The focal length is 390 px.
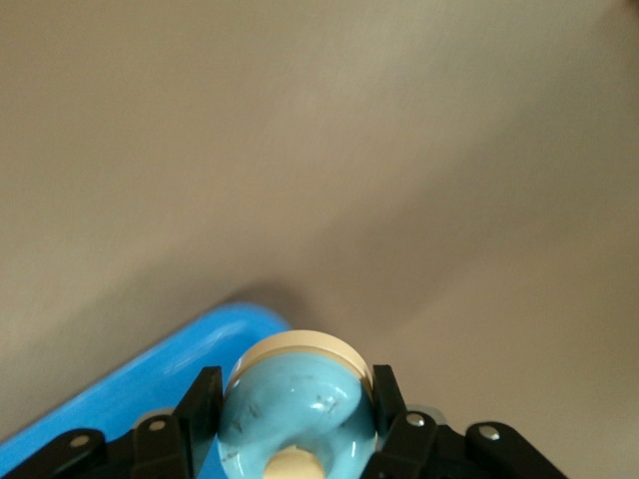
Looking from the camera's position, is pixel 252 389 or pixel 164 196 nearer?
pixel 252 389

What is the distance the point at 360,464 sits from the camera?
0.428 feet

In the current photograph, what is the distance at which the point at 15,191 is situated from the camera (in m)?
0.234

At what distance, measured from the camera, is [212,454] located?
0.264 m

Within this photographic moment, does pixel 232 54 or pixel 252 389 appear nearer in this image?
pixel 252 389

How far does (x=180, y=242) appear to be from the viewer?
0.813ft

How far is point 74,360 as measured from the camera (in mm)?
249

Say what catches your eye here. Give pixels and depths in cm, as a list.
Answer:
- light-blue bell (301, 394): 12.7 cm

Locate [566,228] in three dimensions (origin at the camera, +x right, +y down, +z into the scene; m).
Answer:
(0.176, -0.009, 0.275)

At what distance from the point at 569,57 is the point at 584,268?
14.9 cm

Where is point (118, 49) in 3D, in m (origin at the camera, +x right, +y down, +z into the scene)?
(-0.123, -0.116, 0.231)

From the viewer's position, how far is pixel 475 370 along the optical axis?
282 mm

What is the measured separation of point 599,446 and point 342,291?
0.243 meters

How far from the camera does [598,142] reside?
0.270m

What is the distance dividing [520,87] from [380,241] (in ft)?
0.463

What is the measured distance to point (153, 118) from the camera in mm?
238

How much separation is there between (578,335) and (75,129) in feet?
1.228
